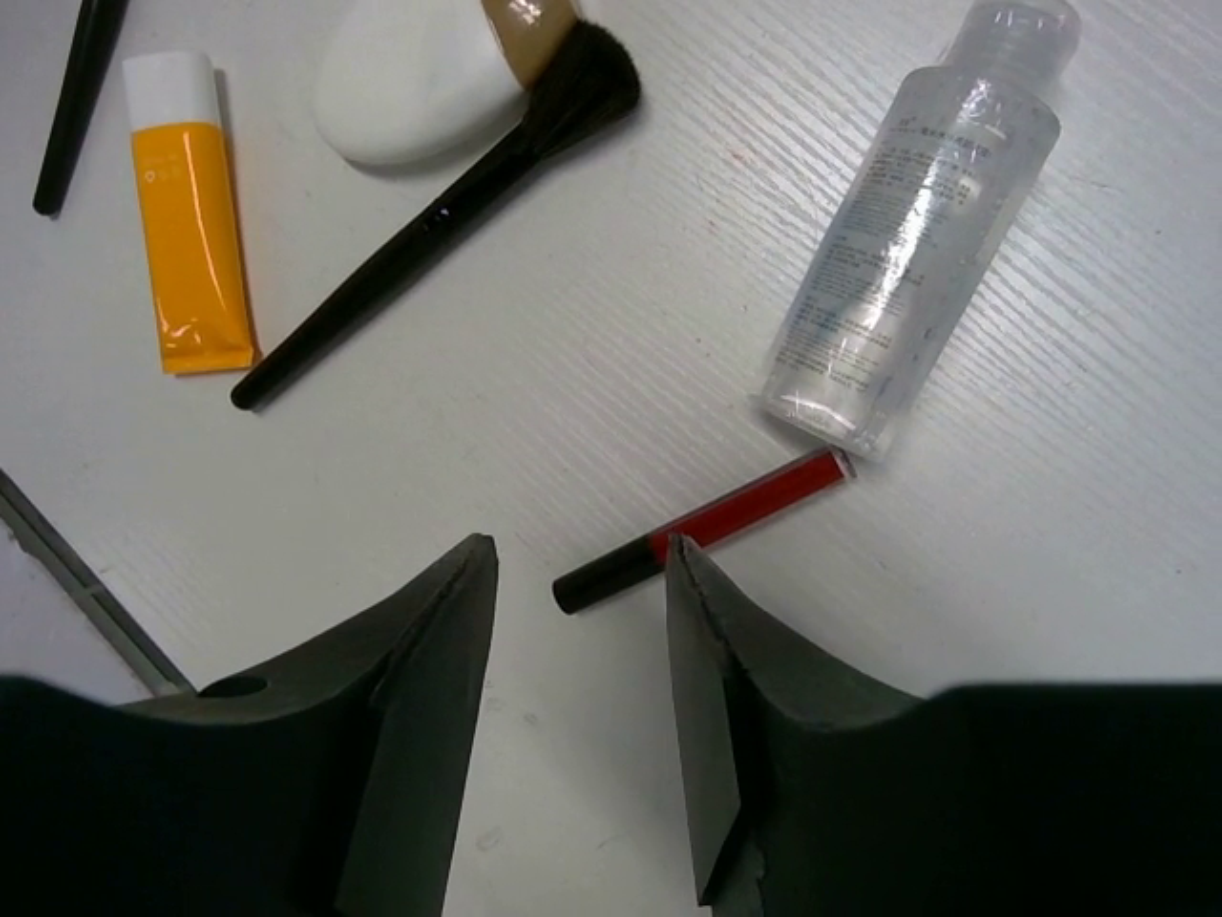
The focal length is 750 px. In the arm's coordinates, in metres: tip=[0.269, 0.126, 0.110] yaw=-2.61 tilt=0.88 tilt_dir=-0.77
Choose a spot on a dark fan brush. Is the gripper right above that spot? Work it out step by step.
Dark fan brush: pixel (587, 86)
Where the gripper would land: (685, 506)
Gap right in the picture: about -0.027 m
Gap up in the picture: about 0.130 m
Picture right, in the arm's axes = (cos(yaw), sin(yaw)) = (cos(-2.61), sin(-2.61)) = (-0.862, -0.507)
Picture up, in the arm's axes = (-sin(yaw), cos(yaw)) = (0.507, -0.862)
Move = gap right * picture right + gap up * picture up = -0.027 * (-0.862, -0.507) + 0.130 * (0.507, -0.862) = (0.089, -0.098) m
New position = tip + move = (0.269, 0.126) + (0.089, -0.098) = (0.358, 0.028) m
Distance to move = sqrt(0.089^2 + (-0.098)^2) = 0.132 m
Lined up (within 0.02 m)? 0.132 >= 0.02, so no
